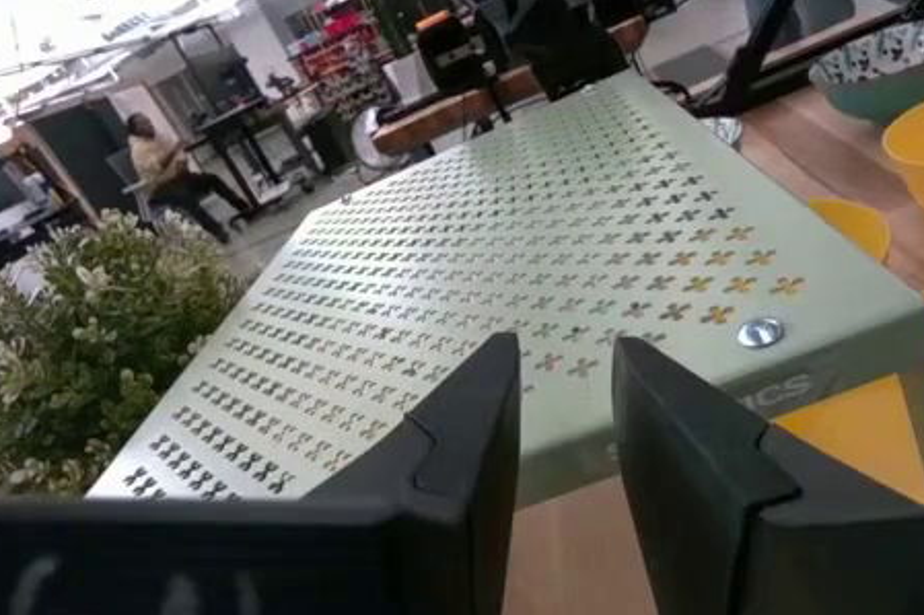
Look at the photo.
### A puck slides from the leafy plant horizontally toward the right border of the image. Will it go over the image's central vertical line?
Yes

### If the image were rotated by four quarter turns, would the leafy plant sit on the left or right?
Left

